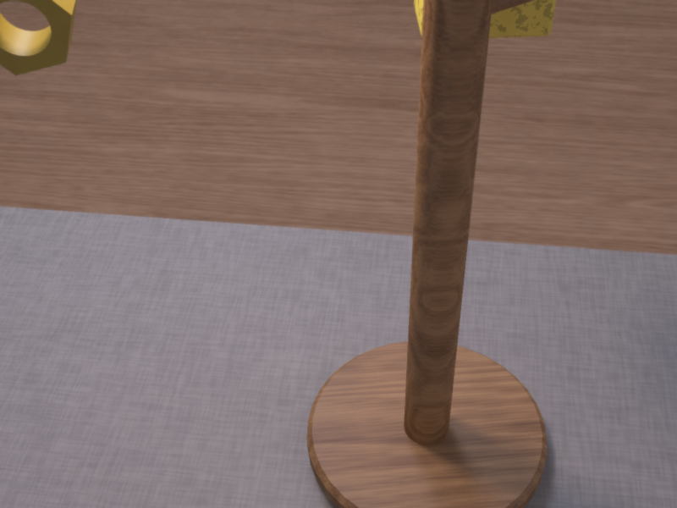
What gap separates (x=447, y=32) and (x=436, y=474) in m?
0.25

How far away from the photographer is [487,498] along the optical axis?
46.6 cm

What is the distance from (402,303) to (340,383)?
8.8cm

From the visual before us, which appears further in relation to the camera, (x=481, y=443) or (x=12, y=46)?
(x=481, y=443)

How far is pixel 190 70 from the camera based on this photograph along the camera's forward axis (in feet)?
7.57

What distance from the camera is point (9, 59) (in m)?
0.31

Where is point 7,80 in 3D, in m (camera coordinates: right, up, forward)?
(-0.831, 0.436, 2.292)

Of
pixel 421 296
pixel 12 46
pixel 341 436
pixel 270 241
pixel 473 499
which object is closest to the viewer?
pixel 12 46

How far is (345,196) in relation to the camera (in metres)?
1.93

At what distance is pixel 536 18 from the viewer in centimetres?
39.1

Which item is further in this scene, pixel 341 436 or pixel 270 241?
pixel 270 241

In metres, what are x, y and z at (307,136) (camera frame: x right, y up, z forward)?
(-0.071, 0.268, 2.087)

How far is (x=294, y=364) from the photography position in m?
0.55

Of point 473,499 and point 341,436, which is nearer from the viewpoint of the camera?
point 473,499

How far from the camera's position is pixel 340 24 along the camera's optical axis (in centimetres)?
246.8

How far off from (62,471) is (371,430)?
0.560ft

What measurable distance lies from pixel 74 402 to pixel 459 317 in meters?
0.24

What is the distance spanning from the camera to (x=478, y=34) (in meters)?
0.33

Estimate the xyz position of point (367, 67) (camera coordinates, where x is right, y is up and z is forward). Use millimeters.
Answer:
(74, 470, 2303)

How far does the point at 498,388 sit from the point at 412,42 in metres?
1.98

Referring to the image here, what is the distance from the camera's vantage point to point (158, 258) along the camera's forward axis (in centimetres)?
62.4

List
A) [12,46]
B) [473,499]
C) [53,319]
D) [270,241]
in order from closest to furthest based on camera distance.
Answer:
[12,46] < [473,499] < [53,319] < [270,241]

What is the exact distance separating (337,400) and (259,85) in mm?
1818
